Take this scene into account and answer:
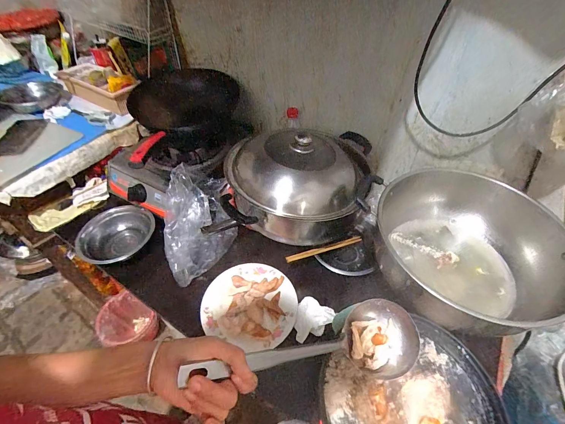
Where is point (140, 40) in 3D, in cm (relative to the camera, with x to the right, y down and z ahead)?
(-40.3, -48.6, 82.0)

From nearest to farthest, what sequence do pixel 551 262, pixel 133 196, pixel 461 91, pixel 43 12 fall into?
pixel 551 262 < pixel 461 91 < pixel 133 196 < pixel 43 12

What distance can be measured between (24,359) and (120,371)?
95 millimetres

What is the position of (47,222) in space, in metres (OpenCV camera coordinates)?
(-0.649, 0.030, 0.801)

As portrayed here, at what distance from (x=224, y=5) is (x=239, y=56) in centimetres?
23.2

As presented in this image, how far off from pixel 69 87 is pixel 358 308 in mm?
1062

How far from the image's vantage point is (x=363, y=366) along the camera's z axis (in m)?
0.43

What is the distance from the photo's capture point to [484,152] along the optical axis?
61.8 cm

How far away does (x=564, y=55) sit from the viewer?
46.9cm

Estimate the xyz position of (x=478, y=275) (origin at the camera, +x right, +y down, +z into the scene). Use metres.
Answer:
(0.388, 0.126, 0.576)

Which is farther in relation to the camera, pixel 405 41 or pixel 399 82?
pixel 399 82

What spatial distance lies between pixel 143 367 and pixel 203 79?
80.3cm

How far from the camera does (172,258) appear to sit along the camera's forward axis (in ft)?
2.15

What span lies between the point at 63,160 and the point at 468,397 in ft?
3.32

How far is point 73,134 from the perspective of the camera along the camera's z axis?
83.0cm

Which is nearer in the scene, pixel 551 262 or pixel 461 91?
pixel 551 262

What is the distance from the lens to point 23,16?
1026 millimetres

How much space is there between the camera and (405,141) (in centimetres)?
72.1

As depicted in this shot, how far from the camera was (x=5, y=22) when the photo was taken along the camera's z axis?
100.9 cm

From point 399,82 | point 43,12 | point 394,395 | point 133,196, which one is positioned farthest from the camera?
point 43,12

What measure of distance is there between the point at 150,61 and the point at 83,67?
0.22 metres

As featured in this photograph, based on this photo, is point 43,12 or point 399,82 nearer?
point 399,82

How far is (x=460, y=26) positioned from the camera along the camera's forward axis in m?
0.53
